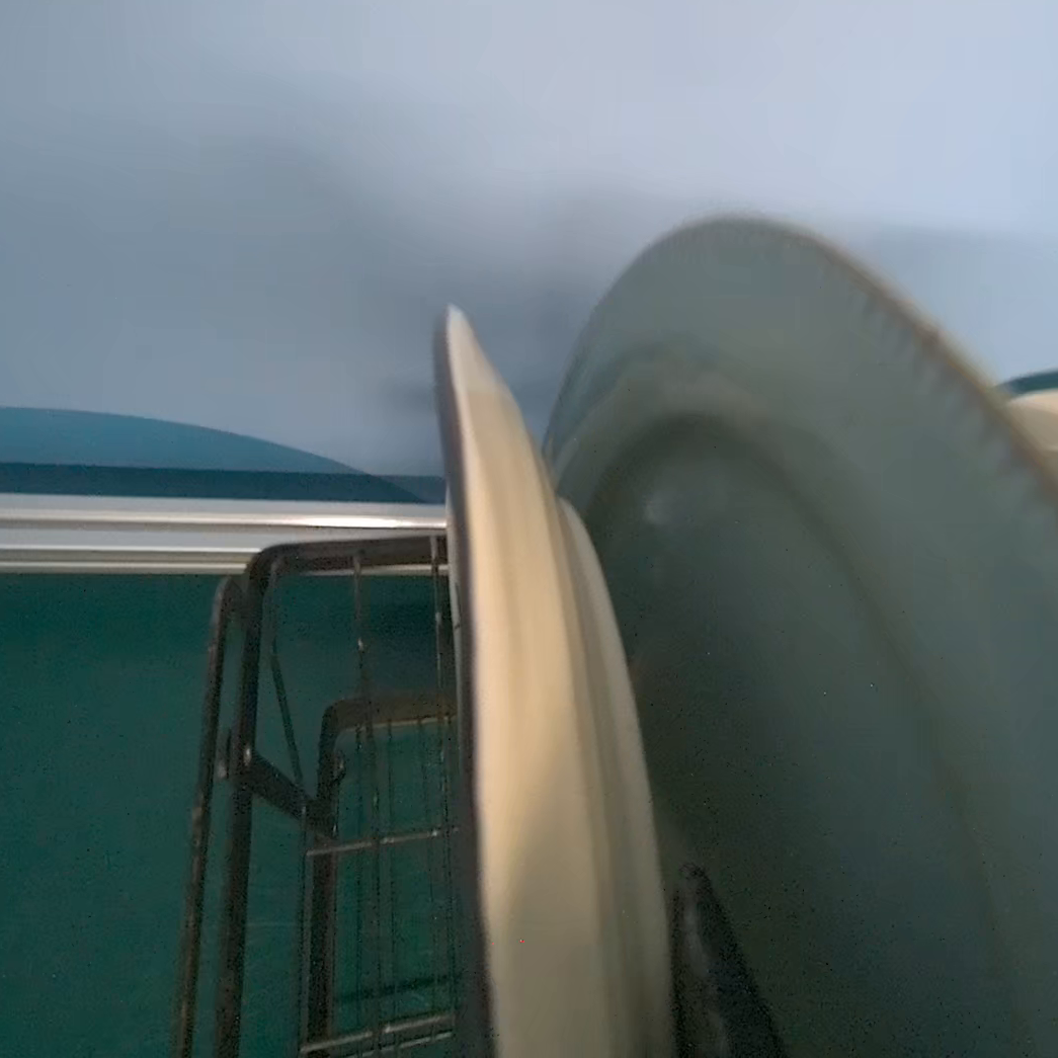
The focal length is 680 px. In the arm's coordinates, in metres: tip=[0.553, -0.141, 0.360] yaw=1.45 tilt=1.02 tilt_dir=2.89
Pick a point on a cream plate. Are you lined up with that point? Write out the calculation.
Cream plate: pixel (534, 684)
Where the gripper would land, going straight down: (602, 912)
Gap right in the picture ≈ -0.014 m
Gap up in the picture ≈ 0.019 m
Picture right, in the arm's axes = (cos(yaw), sin(yaw)) = (cos(1.45), sin(1.45)) = (0.121, 0.993)
Picture up, in the arm's axes = (-sin(yaw), cos(yaw)) = (-0.993, 0.121)
Move = gap right * picture right + gap up * picture up = -0.014 * (0.121, 0.993) + 0.019 * (-0.993, 0.121) = (-0.021, -0.012) m
New position = tip + move = (0.553, -0.141) + (-0.021, -0.012) = (0.532, -0.153) m
Distance to move = sqrt((-0.021)^2 + (-0.012)^2) = 0.024 m
Lined up (within 0.02 m)? 0.024 >= 0.02, so no
